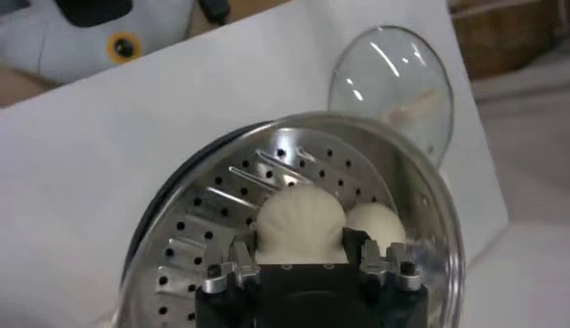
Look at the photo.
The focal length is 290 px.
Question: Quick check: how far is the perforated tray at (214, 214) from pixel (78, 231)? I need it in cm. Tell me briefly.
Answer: Around 20.0 cm, point to point.

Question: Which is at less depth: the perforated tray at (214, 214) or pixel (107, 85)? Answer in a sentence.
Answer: It looks like the perforated tray at (214, 214) is nearer.

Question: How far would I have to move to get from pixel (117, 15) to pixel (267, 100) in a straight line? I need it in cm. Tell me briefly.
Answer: Close to 61.6 cm.

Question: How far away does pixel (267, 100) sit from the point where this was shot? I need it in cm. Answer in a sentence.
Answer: It's about 42.9 cm away.

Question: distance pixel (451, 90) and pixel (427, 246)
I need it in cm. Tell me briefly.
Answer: ~40.2 cm

